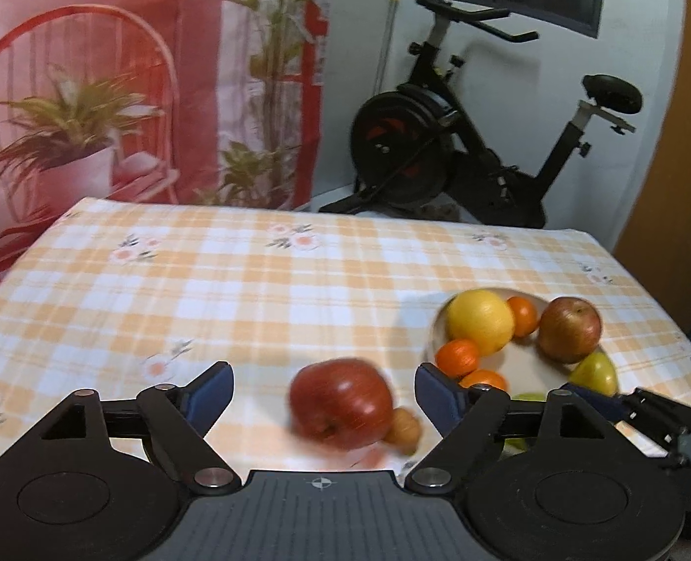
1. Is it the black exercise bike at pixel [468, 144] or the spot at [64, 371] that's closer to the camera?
the spot at [64, 371]
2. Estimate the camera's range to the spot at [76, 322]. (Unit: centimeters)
approximately 27.2 cm
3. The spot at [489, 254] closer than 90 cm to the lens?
yep
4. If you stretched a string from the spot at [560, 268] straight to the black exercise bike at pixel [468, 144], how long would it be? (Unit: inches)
approximately 33.6 in
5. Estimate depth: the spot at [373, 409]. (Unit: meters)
approximately 0.204 m
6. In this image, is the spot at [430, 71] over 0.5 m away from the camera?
yep
